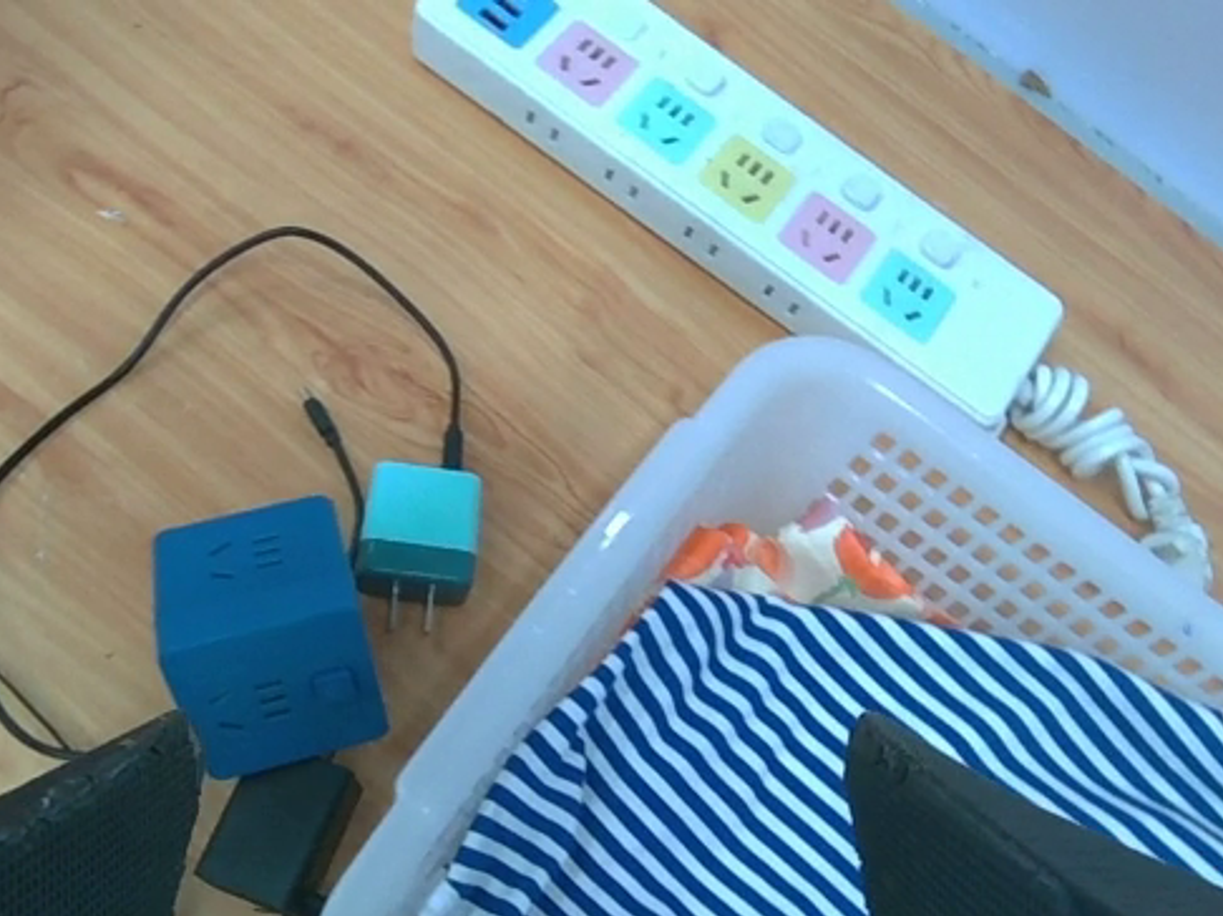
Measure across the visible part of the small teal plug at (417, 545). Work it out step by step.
Real size ~ 4.9 cm
Opposite edges: (413, 599), (424, 466)
Size in the image = sqrt((424 - 413)**2 + (599 - 466)**2) = 133 px
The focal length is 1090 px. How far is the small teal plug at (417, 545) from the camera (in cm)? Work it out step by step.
Distance = focal length * real size / size in the image = 1090 * 4.9 / 133 = 40.2 cm
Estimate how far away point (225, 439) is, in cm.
41.0
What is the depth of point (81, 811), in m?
0.11
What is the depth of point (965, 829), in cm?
10.3
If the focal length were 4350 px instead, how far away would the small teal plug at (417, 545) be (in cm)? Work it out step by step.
Distance = focal length * real size / size in the image = 4350 * 4.9 / 133 = 160.3 cm
